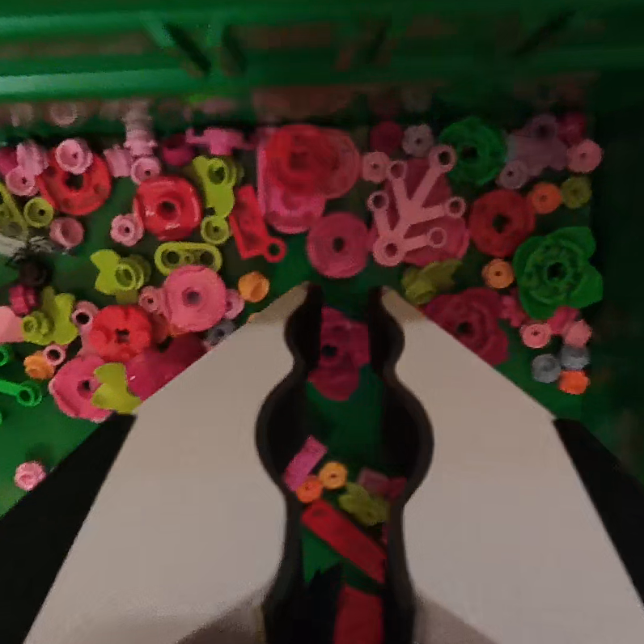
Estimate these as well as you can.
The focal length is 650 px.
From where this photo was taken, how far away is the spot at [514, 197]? 15.8 cm, roughly.
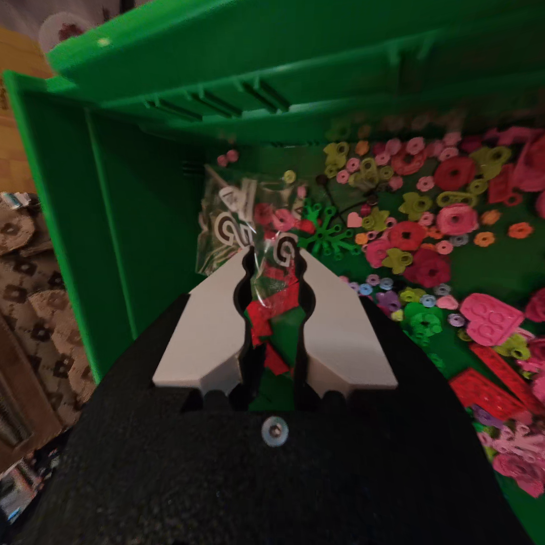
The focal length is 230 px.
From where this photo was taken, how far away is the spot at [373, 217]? 13.2 cm, roughly.
